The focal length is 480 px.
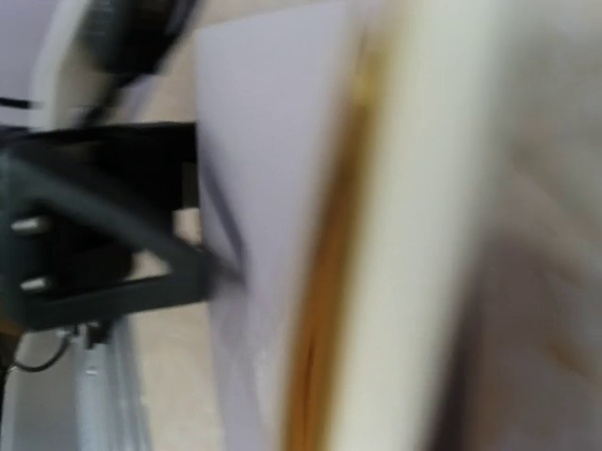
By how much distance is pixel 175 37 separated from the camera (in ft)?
0.645

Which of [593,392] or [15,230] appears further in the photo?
[15,230]

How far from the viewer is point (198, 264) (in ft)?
0.439

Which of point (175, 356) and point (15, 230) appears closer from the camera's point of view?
point (15, 230)

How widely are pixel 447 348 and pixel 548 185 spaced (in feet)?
0.214

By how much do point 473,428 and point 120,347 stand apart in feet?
1.092

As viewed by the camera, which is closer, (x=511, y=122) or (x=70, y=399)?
(x=511, y=122)

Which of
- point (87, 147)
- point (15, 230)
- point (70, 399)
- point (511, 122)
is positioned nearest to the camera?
point (15, 230)

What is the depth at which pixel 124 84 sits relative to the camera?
0.662 ft

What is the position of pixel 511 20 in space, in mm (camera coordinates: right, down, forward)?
(87, -84, 176)

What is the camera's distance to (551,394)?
0.419 feet

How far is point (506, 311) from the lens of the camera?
5.82 inches

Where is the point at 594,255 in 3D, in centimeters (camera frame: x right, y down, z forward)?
(8.9, 0.9, 13.0)

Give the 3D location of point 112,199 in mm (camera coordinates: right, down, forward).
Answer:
(-54, -8, 136)

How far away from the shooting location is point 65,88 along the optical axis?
18.6cm

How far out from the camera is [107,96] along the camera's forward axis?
200mm

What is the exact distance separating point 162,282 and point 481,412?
0.356ft

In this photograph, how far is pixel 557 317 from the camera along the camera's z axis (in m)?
0.134

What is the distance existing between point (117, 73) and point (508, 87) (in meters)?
0.156

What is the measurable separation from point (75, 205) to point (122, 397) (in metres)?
0.280

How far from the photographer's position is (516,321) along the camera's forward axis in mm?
144

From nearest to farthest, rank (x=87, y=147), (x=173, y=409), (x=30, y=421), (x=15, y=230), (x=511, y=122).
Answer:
1. (x=15, y=230)
2. (x=511, y=122)
3. (x=87, y=147)
4. (x=173, y=409)
5. (x=30, y=421)

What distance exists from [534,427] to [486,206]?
7.7 cm
